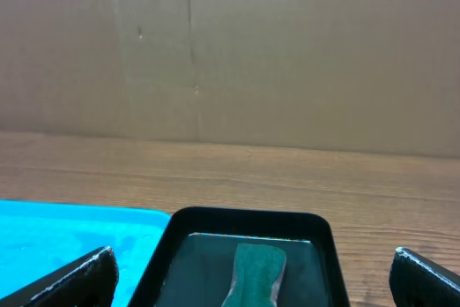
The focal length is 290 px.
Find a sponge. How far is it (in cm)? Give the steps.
Position in the image: (255, 278)
Edge pixels: (232, 279), (279, 287)
Size in pixels = sqrt((279 - 232)^2 + (287 - 279)^2) = 48 px
Physical size: about 4.5 cm
Distance = focal length * physical size / size in pixels = 290 * 4.5 / 48 = 27.2 cm
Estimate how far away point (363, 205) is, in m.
0.440
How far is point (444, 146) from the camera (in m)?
0.613
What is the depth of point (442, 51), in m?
0.526
